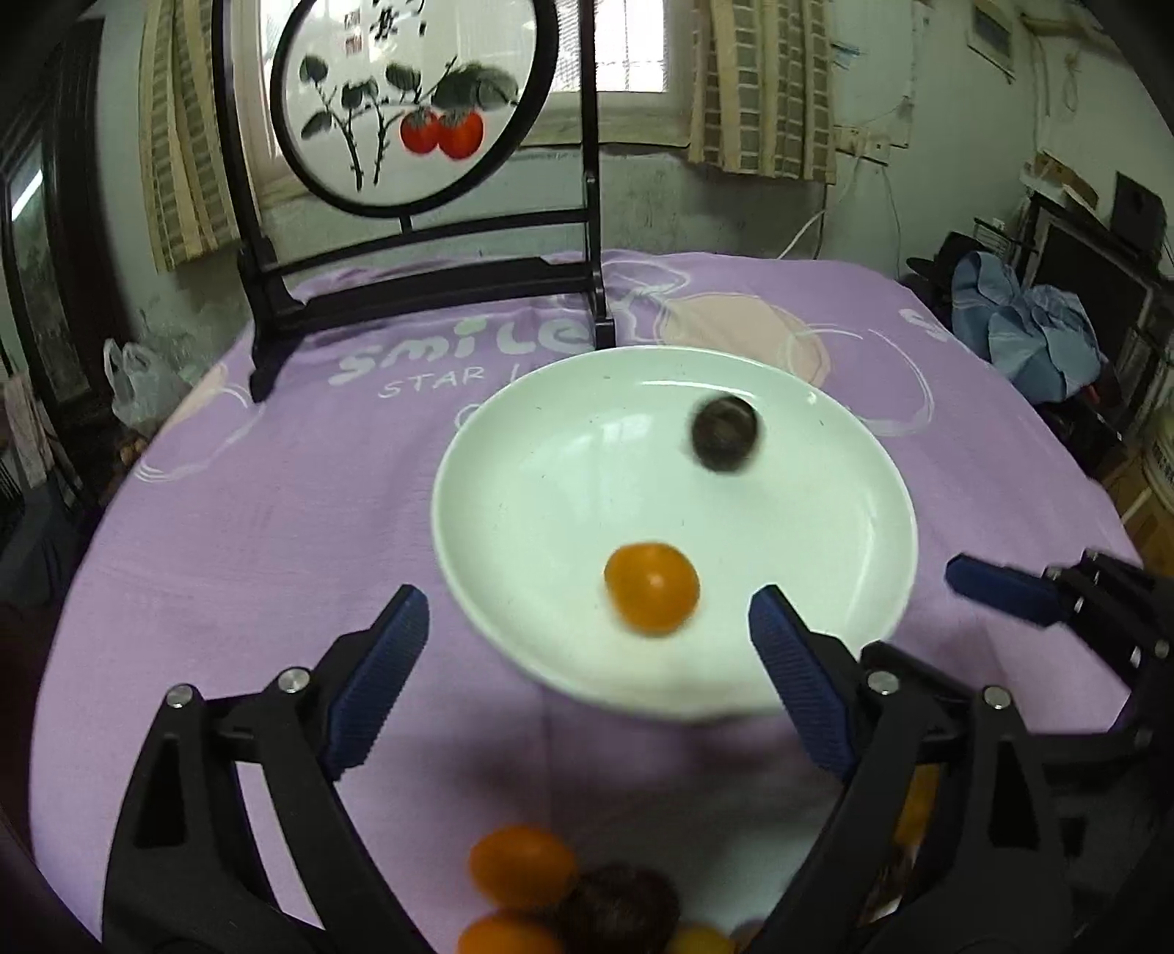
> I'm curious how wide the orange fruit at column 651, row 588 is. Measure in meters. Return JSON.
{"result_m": 0.036}
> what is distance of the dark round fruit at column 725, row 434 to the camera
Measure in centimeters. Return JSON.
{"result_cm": 24.0}
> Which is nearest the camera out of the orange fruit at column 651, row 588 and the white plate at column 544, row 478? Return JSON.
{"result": "orange fruit"}
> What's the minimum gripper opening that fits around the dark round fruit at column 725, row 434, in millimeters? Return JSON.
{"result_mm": 39}
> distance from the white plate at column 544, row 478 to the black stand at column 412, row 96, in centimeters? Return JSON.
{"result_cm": 32.6}
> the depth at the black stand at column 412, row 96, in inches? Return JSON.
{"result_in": 9.9}
